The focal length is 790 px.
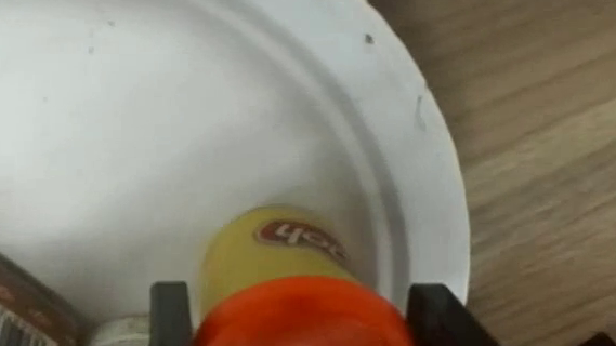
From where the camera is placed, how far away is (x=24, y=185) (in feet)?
0.623

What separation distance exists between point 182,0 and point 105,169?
4.8cm

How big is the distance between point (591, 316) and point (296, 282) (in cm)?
11.3

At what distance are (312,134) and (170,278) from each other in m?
0.054

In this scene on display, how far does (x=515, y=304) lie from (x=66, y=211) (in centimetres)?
12.5

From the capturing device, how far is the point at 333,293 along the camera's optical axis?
0.510 feet

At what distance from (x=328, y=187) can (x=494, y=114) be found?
0.141 ft

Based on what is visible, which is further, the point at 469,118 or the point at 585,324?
the point at 585,324

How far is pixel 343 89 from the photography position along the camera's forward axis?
17.6 cm

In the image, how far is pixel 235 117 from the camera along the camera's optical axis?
7.53 inches

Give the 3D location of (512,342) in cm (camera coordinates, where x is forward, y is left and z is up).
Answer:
(23.5, -5.6, -4.8)

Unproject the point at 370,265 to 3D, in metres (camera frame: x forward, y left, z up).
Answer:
(0.204, -0.015, -0.023)

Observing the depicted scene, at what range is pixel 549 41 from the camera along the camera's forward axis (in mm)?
199

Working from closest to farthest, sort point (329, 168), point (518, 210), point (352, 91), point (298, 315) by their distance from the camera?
point (298, 315) → point (352, 91) → point (329, 168) → point (518, 210)

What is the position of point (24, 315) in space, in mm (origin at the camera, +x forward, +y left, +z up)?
(184, 69, -35)

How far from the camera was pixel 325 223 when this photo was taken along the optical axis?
201mm

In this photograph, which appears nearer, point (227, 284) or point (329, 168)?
point (227, 284)

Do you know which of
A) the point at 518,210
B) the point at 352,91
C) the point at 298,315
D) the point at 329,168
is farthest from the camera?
the point at 518,210

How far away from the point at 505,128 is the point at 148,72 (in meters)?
0.088

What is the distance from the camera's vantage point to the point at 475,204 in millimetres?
214

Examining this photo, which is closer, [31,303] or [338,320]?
[338,320]

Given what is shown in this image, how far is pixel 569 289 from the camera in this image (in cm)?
23.0

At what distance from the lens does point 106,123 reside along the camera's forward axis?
0.187m
